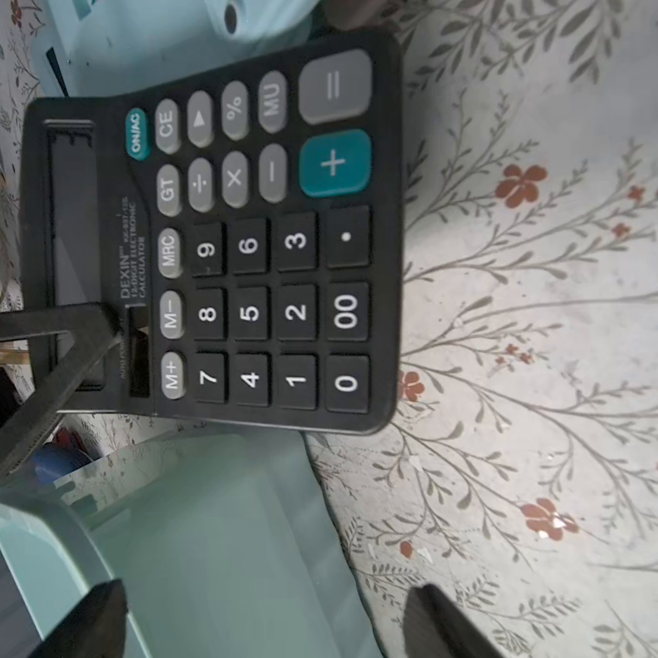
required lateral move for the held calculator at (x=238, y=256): Left.
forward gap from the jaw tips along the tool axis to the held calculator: 84 millimeters.
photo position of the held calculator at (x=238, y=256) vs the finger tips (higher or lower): Higher.
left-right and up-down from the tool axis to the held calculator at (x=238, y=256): 12 millimeters left, then 53 millimeters up.
